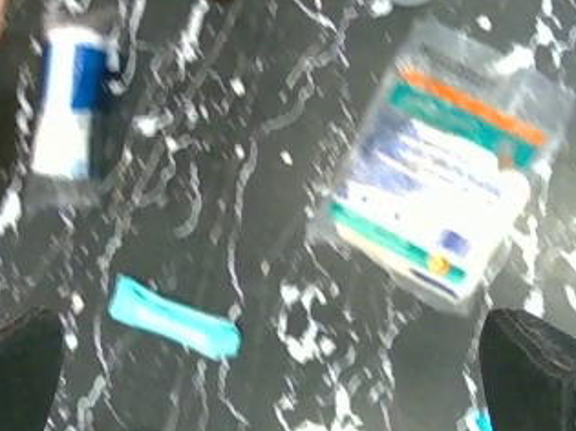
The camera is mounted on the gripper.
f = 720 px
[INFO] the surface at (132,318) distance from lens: 40 cm
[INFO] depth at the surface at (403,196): 37 cm
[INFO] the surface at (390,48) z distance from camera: 39 cm
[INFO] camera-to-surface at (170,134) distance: 41 cm
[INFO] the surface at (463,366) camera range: 37 cm
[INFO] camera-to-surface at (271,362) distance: 39 cm
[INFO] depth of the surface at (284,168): 40 cm
